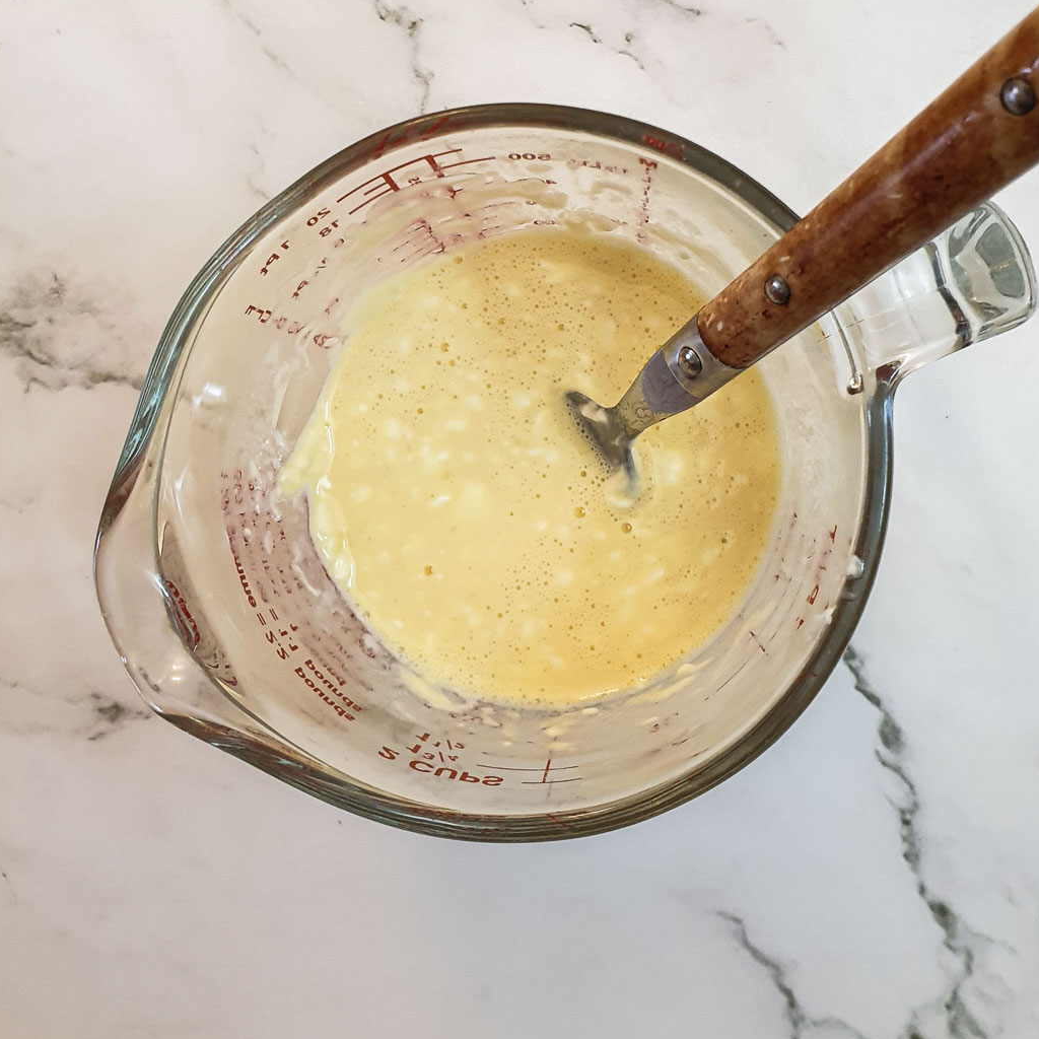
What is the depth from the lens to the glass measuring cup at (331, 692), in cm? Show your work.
Opposite edges: (170, 316), (1027, 316)
Physical span across the view: about 15.4 cm
Apparent span = 1027 - 170 = 857 px
Focal length: about 1150 px
Depth = focal length * physical span / apparent span = 1150 * 15.4 / 857 = 20.7 cm
